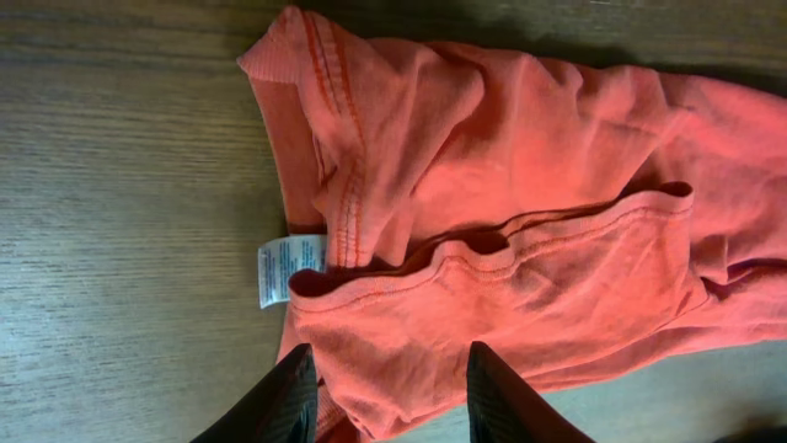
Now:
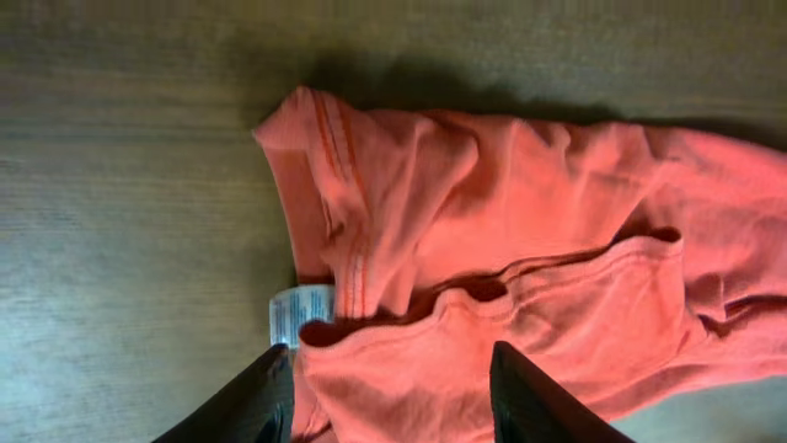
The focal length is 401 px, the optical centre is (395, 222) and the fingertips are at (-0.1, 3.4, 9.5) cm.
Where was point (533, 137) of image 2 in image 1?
[543, 74]
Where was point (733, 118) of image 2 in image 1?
[753, 68]
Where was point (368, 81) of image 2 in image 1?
[366, 6]
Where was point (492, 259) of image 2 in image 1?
[494, 208]
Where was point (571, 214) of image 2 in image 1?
[579, 164]
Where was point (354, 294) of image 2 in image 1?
[348, 242]
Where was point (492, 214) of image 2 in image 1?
[496, 158]
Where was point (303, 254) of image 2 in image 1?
[293, 200]
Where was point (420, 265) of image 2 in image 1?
[418, 211]
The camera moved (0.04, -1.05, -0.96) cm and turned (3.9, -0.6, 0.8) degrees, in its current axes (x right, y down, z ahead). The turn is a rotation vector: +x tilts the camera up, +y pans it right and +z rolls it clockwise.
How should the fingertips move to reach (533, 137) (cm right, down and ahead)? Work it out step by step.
In image 1: (543, 74)
Lens distortion: small
With the camera's turn undone = (543, 74) rotated by (-3.9, 0.6, -0.8) degrees = (543, 102)
Parallax in y = 102 - 137 = -35 px
Pixels from centre = 102 - 222 = -120 px
Depth = (focal length * move down - pixels from centre * move ahead) / parallax = (401 * (-1.05) - (-120) * (-0.96)) / (-35) = (-421.05 - 115.2) / (-35) = -536.25 / (-35) = 15.3 cm
Right of the camera = (x - centre x) * depth / focal length = (533 - 395) * 15.3 / 401 = 5.3 cm
Down from the camera = (y - centre y) * depth / focal length = (137 - 222) * 15.3 / 401 = -3.2 cm
Offset = (right, down, depth) - fingertips = (5.3, -3.2, 15.3) - (-0.1, 3.4, 9.5) = (5.4, -6.6, 5.8) cm
Between the fingers? no
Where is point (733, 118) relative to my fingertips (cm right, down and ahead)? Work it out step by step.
In image 1: (753, 68)
Lens distortion: small
With the camera's turn undone = (753, 68) rotated by (-3.9, 0.6, -0.8) degrees = (750, 92)
Parallax in y = 92 - 118 = -26 px
Pixels from centre = 92 - 222 = -130 px
Depth = (focal length * move down - pixels from centre * move ahead) / parallax = (401 * (-1.05) - (-130) * (-0.96)) / (-26) = (-421.05 - 124.8) / (-26) = -545.85 / (-26) = 21.0 cm
Right of the camera ≈ 18.0 cm
Down from the camera ≈ -5.5 cm
Offset = (right, down, depth) - fingertips = (18.0, -5.5, 21.0) - (-0.1, 3.4, 9.5) = (18.1, -8.9, 11.5) cm
Between the fingers? no
